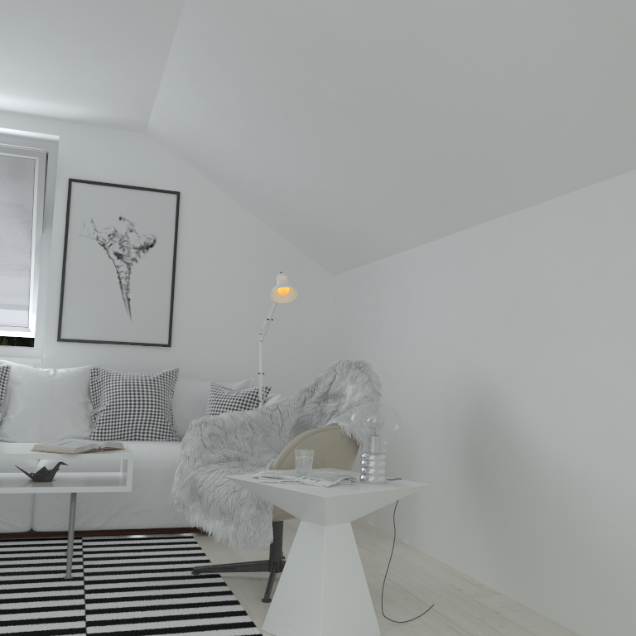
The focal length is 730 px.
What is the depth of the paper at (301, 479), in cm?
255.4
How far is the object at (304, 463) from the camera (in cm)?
255.7
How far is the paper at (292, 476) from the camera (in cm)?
255.4
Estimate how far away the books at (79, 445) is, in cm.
323.5
